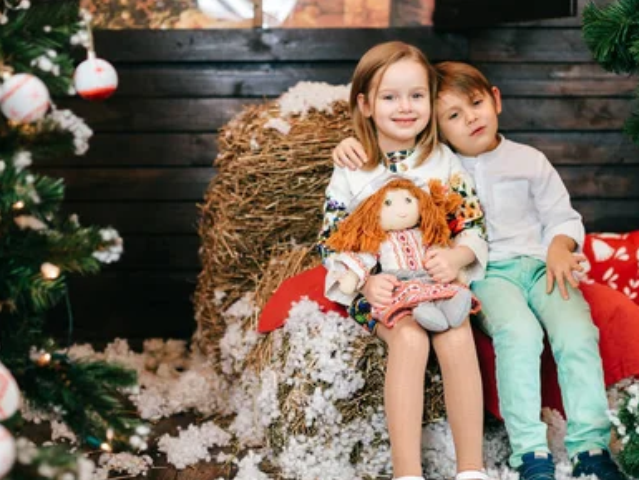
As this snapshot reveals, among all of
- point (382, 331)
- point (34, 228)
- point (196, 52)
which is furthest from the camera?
point (196, 52)

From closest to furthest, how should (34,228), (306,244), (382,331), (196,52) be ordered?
(34,228)
(382,331)
(306,244)
(196,52)

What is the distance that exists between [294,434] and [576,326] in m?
0.77

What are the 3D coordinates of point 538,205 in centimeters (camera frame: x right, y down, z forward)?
(60, -10, 282)

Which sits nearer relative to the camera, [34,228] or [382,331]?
[34,228]

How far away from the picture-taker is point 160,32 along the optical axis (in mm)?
4055

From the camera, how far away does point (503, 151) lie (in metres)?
2.87

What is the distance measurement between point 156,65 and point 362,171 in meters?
1.66

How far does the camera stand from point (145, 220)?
13.7ft

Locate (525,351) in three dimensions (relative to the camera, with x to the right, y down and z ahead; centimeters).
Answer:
(51, 27, 251)

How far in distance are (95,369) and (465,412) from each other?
1.01m

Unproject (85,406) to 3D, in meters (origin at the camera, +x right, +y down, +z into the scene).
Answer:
(-0.41, 0.29, 1.76)

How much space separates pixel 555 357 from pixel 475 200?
46cm

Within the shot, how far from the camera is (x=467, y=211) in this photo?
2694 millimetres

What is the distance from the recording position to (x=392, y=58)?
267cm

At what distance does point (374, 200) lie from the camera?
8.61ft

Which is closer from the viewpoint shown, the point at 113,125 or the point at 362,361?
the point at 362,361

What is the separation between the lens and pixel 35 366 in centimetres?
178

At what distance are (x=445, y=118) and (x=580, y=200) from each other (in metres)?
1.62

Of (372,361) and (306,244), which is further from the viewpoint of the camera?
(306,244)

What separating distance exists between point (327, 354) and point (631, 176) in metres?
2.16

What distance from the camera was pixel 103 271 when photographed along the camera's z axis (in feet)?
13.8

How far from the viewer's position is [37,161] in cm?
411
